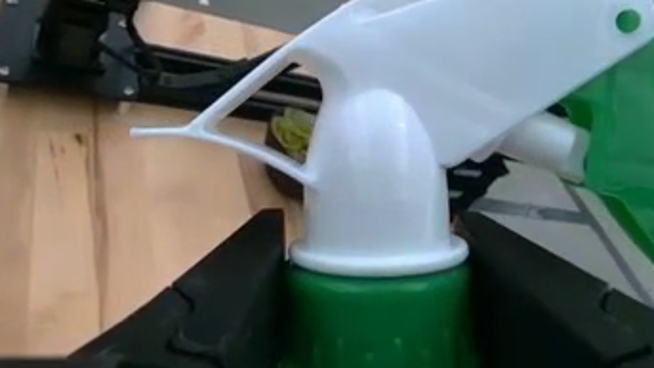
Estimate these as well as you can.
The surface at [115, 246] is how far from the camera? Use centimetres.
about 48.5 centimetres
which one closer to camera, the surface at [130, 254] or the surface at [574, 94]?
the surface at [574, 94]
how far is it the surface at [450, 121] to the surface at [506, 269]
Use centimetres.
about 2.2 centimetres
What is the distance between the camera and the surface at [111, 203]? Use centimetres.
about 51.1 centimetres
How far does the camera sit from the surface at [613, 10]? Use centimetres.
about 8.8 centimetres
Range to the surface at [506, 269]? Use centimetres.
about 8.3 centimetres
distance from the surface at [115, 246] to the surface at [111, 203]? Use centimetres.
about 4.4 centimetres
